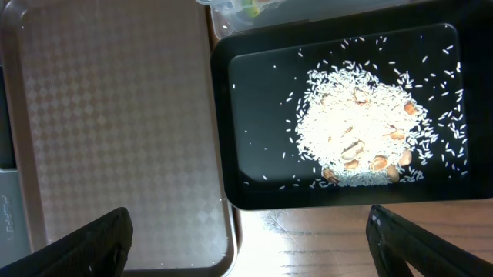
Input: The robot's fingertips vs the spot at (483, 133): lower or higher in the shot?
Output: lower
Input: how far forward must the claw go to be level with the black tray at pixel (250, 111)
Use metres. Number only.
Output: 0.213
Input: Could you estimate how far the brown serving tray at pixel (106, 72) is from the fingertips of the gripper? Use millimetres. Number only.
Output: 323
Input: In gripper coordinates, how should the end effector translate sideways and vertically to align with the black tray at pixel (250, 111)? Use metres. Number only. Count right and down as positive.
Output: [0.006, 0.024]
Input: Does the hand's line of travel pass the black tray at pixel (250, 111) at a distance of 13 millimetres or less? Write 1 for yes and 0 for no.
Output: 0
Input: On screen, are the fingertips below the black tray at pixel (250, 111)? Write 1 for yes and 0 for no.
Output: 1
